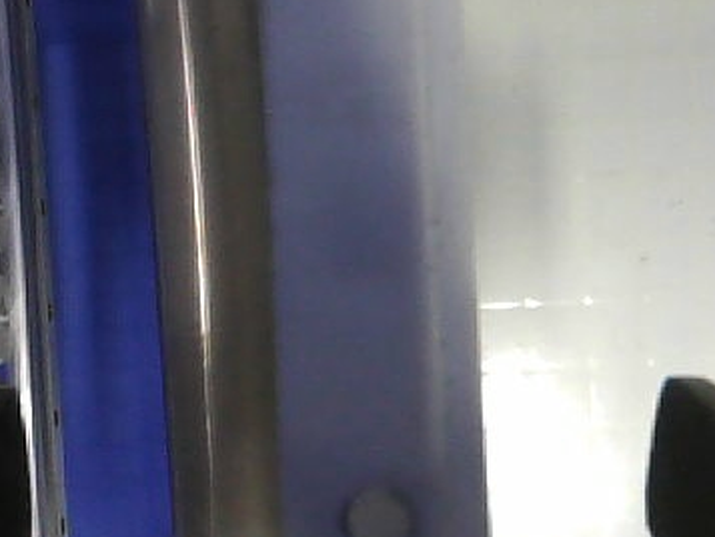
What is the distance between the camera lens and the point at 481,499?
0.284 ft

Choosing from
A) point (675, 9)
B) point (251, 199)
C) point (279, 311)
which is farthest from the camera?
point (675, 9)

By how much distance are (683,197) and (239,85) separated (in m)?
0.187

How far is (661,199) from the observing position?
30.5cm

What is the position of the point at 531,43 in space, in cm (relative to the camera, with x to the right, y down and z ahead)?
(5.5, -7.1, 30.4)

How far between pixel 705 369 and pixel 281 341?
9.85 inches

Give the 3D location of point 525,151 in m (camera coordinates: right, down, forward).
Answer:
(0.052, -0.037, 0.305)

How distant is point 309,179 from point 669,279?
9.51 inches

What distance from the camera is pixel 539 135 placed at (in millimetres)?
305

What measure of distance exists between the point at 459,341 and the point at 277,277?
0.055 feet

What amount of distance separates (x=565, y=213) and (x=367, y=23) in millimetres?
230

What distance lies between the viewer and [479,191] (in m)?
0.304

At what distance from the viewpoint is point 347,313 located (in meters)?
0.086

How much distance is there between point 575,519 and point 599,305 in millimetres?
66

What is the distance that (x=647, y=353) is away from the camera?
306 millimetres

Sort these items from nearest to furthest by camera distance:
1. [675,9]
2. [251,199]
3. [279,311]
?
[279,311] < [251,199] < [675,9]

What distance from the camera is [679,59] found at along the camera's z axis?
305 mm

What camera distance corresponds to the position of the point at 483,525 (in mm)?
87

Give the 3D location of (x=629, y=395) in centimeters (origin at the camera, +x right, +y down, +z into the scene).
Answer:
(8.4, 3.9, 30.7)

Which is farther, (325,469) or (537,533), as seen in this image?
(537,533)

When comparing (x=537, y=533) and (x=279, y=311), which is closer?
(x=279, y=311)

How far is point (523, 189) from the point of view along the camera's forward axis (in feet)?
1.001

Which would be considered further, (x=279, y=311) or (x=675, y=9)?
(x=675, y=9)
